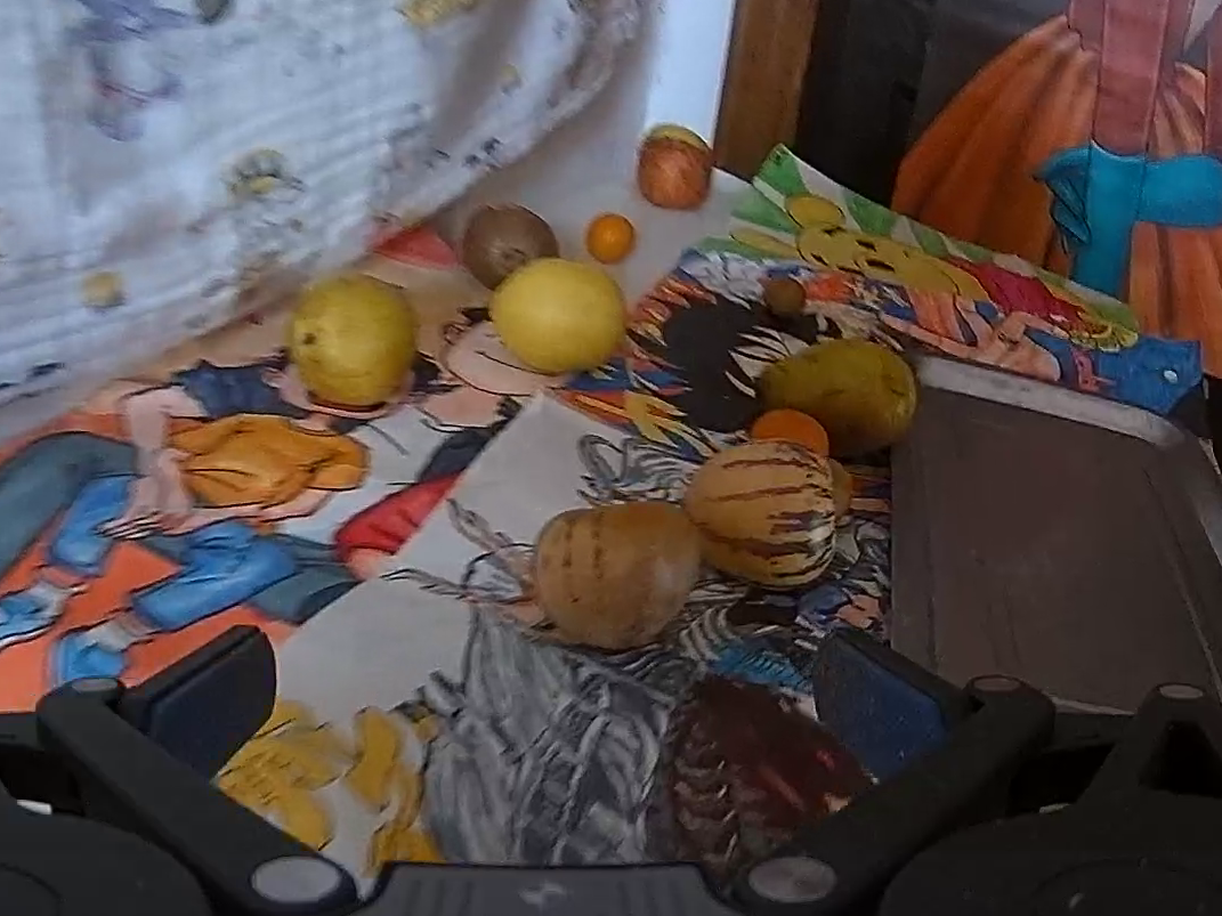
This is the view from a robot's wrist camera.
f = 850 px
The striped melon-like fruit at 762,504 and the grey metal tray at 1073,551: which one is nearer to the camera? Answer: the striped melon-like fruit
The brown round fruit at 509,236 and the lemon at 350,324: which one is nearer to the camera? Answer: the lemon
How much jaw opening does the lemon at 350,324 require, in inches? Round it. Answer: 2 in
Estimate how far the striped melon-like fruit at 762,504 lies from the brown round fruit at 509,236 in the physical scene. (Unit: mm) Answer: 249 mm
